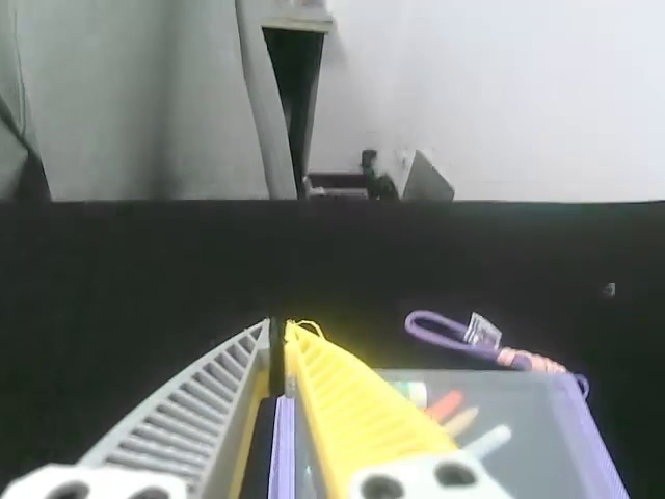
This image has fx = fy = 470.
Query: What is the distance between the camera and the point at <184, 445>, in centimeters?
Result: Its depth is about 8.3 centimeters.
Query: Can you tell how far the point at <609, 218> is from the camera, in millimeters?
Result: Roughly 592 millimeters from the viewpoint.
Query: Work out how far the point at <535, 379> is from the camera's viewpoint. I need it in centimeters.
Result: About 37.4 centimeters from the camera.
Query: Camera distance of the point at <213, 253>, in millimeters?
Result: Depth: 461 millimeters.
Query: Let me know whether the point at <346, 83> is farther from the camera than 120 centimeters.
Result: yes
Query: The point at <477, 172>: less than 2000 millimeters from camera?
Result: yes
